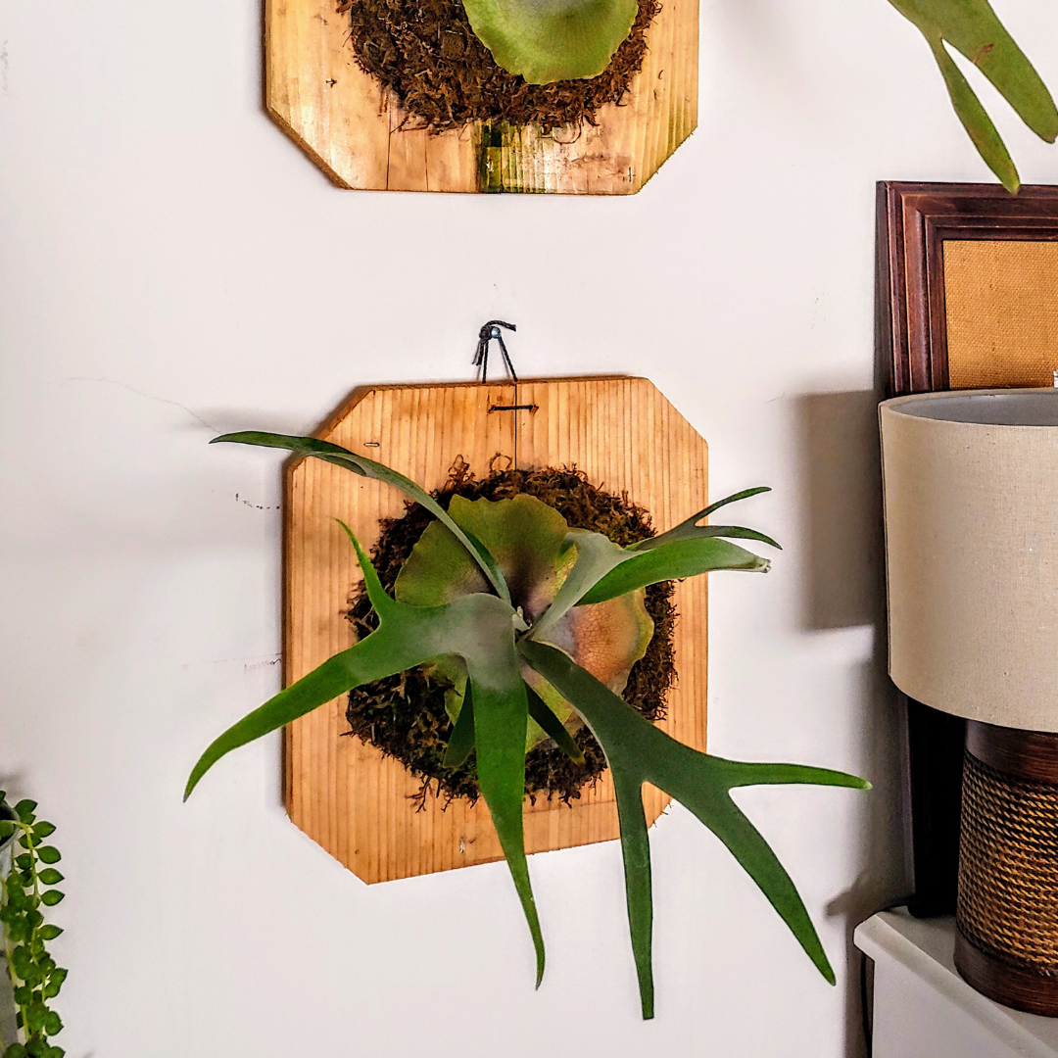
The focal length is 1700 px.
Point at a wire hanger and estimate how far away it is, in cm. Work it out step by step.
Location: (484, 347)
Opposite edges: (487, 381), (493, 319)
Size in the image = √((493 - 487)² + (381 - 319)²) = 62 px
Physical size ≈ 3.8 cm
Distance = focal length × physical size / size in the image = 1700 × 3.8 / 62 = 104.2 cm
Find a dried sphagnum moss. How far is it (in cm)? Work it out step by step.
Location: (422, 696)
Opposite edges: (409, 768), (609, 495)
Size in the image = √((609 - 409)² + (768 - 495)²) = 338 px
Physical size ≈ 20.6 cm
Distance = focal length × physical size / size in the image = 1700 × 20.6 / 338 = 103.6 cm
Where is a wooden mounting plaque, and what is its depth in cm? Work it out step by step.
Location: (330, 577)
Opposite edges: (347, 864), (558, 382)
Size in the image = √((558 - 347)² + (864 - 382)²) = 526 px
Physical size ≈ 31.9 cm
Distance = focal length × physical size / size in the image = 1700 × 31.9 / 526 = 103.1 cm
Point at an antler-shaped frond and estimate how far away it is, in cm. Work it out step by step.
Location: (690, 791)
Opposite edges: (525, 638), (833, 981)
Size in the image = √((833 - 525)² + (981 - 638)²) = 461 px
Physical size ≈ 24.1 cm
Distance = focal length × physical size / size in the image = 1700 × 24.1 / 461 = 88.9 cm
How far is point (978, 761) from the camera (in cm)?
106.9
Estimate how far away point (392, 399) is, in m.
1.00
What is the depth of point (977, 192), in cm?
113.8
